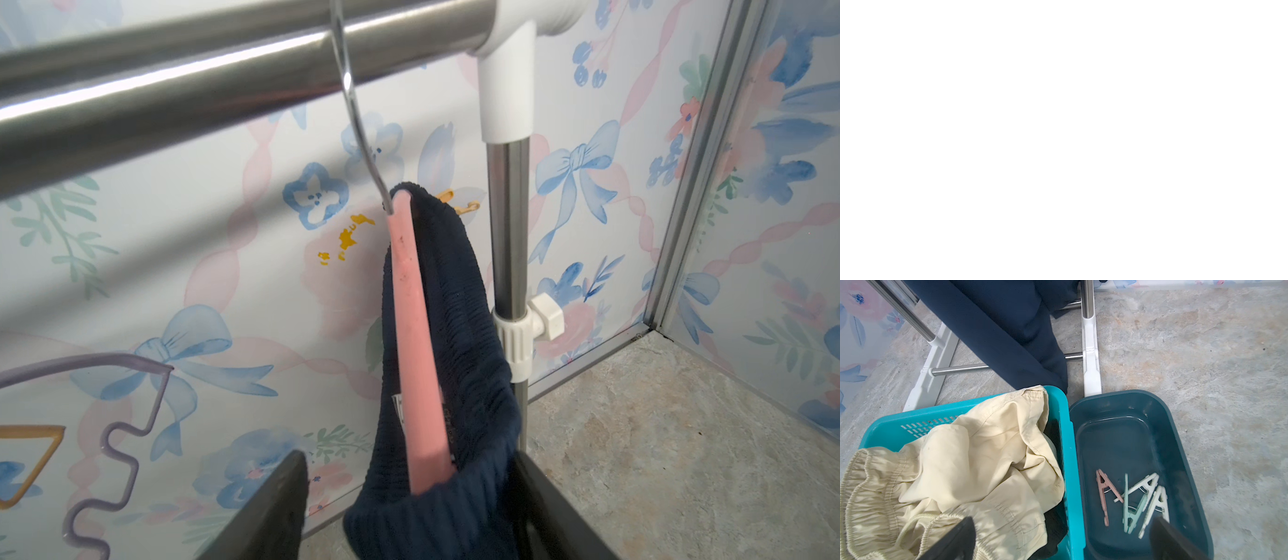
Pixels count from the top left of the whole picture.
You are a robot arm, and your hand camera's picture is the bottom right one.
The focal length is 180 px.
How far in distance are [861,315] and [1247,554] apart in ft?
3.441

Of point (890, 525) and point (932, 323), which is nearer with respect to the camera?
point (890, 525)

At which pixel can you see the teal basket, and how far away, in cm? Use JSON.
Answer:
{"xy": [1071, 457], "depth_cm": 23.6}

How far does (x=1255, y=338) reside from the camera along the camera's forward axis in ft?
1.219

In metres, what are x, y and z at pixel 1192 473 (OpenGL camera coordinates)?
(0.212, -0.083, -0.296)

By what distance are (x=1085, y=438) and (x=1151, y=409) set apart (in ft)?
0.404

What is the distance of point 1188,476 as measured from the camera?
0.238 meters

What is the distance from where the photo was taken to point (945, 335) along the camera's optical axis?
0.487 metres

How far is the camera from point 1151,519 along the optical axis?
276 mm

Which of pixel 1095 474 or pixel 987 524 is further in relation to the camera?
pixel 1095 474

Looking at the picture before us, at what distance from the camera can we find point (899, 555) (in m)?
0.189

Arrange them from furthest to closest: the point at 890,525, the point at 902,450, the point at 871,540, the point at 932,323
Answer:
the point at 932,323, the point at 902,450, the point at 890,525, the point at 871,540

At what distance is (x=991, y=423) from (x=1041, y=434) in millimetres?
79

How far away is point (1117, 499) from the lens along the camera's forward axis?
291 mm

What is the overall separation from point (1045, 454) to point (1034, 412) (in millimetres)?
57

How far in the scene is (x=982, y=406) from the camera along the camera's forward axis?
277 millimetres

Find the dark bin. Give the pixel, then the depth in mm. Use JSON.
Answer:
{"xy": [1120, 447], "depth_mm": 329}

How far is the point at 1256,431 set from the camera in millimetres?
304

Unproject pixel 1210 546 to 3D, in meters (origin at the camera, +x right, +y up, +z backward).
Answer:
(0.170, -0.137, -0.207)
